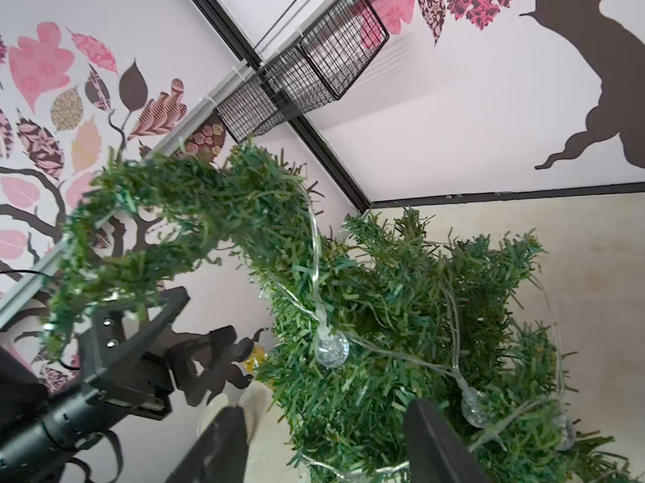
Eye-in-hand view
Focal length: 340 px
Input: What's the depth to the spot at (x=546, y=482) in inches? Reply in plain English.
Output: The depth at the spot at (x=546, y=482) is 6.2 inches.
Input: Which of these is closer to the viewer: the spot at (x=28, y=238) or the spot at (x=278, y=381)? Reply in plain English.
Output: Measured from the camera, the closer of the spot at (x=28, y=238) and the spot at (x=278, y=381) is the spot at (x=278, y=381).
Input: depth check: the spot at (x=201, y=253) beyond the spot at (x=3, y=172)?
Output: nope
